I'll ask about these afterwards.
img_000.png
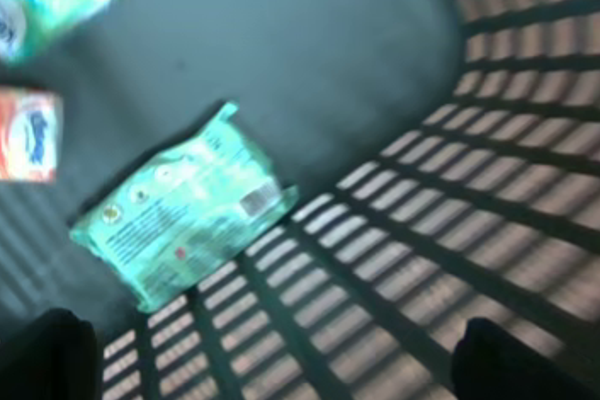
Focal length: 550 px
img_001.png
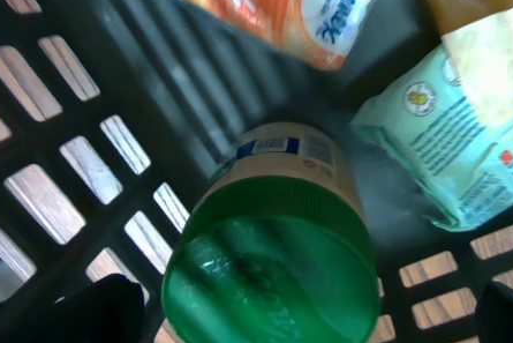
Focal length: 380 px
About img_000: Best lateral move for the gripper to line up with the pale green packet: left.
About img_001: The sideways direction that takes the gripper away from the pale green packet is left.
